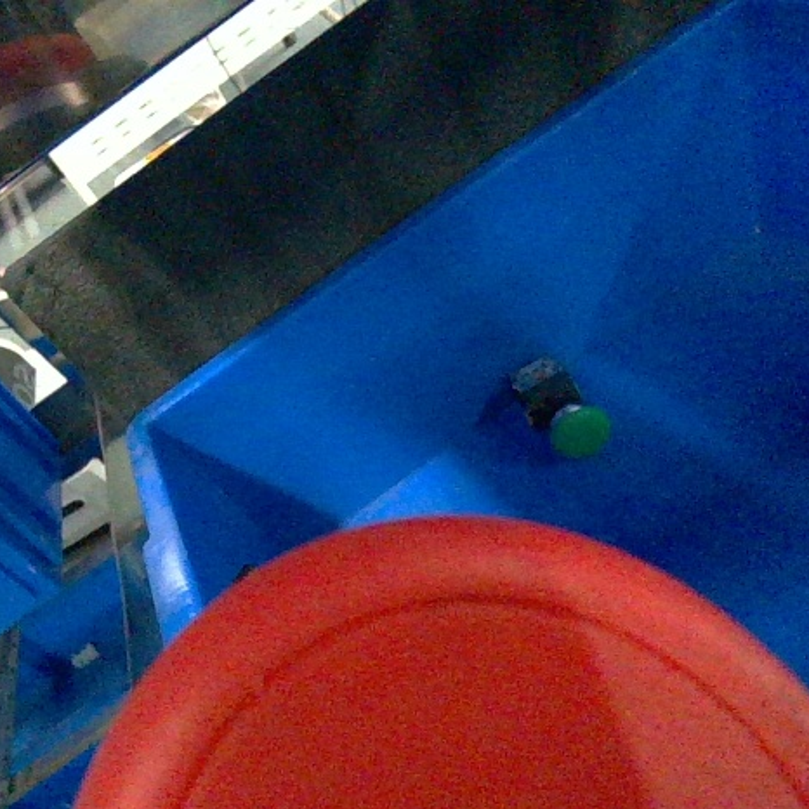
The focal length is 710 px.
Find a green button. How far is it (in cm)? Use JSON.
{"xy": [578, 429], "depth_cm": 43.1}
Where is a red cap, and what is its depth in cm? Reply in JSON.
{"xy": [480, 697], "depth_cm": 7.9}
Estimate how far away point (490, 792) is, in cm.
7.5
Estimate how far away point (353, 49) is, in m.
0.379
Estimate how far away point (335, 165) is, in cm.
40.4
